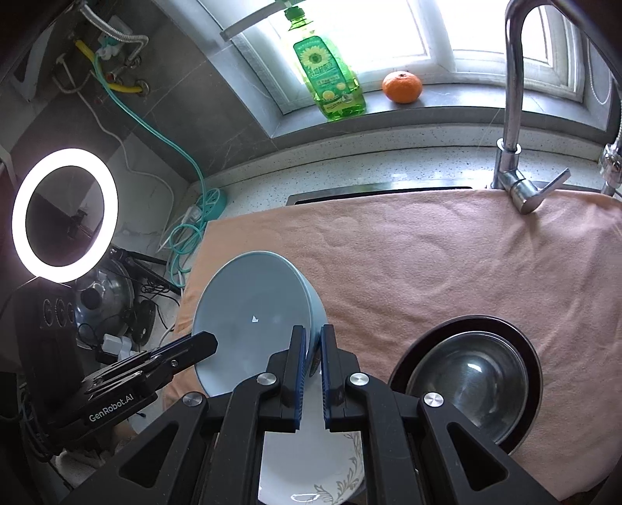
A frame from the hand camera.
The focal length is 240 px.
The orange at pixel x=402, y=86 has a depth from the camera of 31 centimeters.
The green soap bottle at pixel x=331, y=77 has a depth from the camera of 31 centimeters.
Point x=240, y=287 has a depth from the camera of 17 centimeters.
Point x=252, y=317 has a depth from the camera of 17 centimeters.
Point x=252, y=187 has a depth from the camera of 57 centimeters.
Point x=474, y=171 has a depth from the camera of 32 centimeters.
